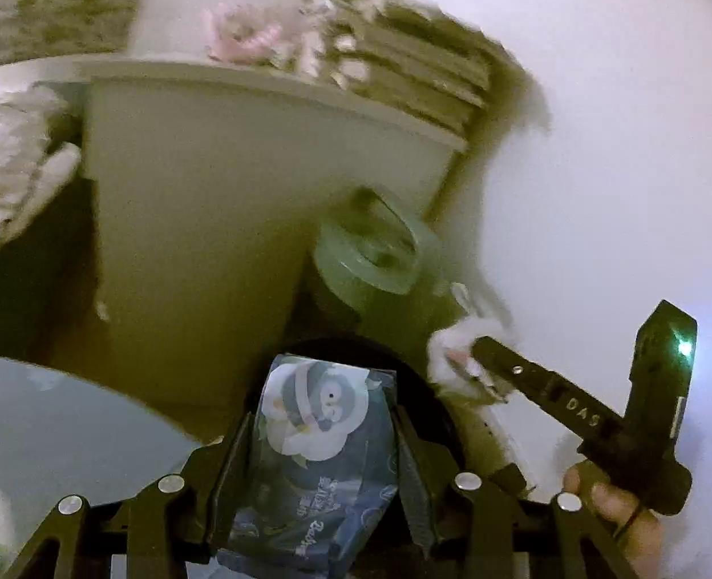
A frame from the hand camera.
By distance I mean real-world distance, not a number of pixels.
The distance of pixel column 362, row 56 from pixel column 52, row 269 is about 0.89 m.
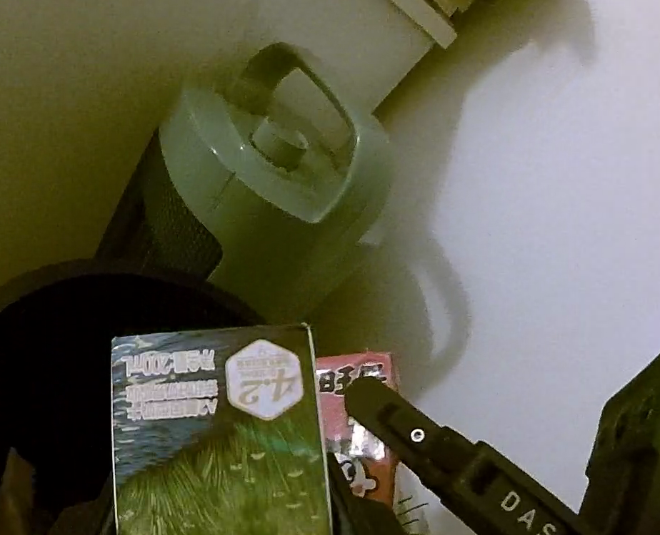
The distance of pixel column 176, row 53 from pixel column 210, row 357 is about 0.37 m.
